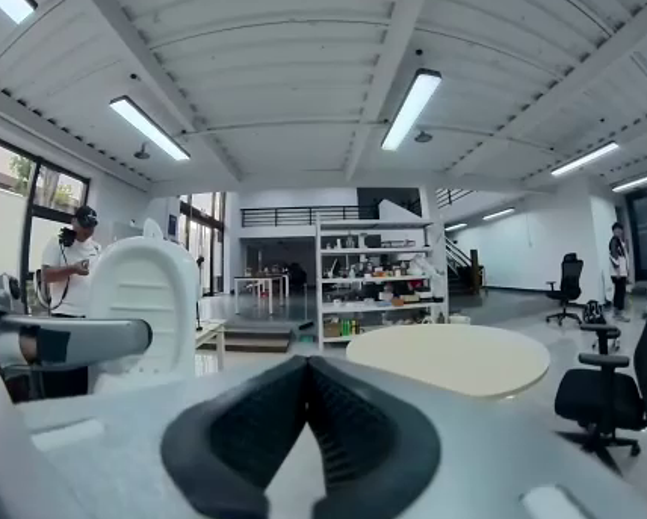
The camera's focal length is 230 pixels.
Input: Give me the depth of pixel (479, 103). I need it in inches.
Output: 76.9 in.
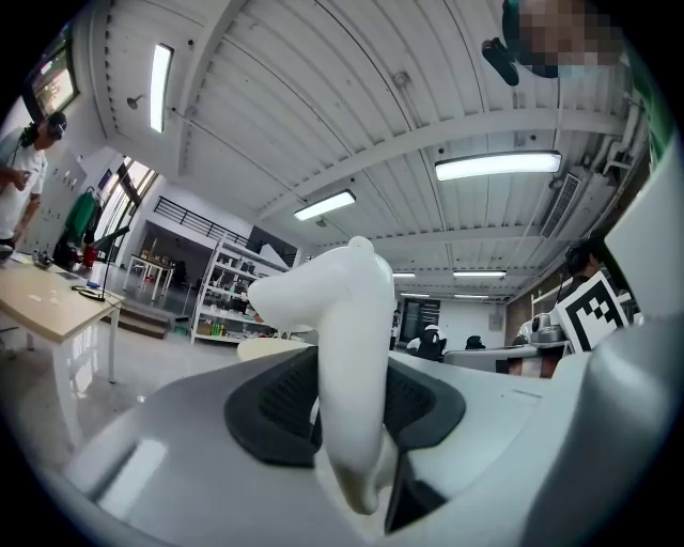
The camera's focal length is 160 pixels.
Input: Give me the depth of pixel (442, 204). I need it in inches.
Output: 80.6 in.
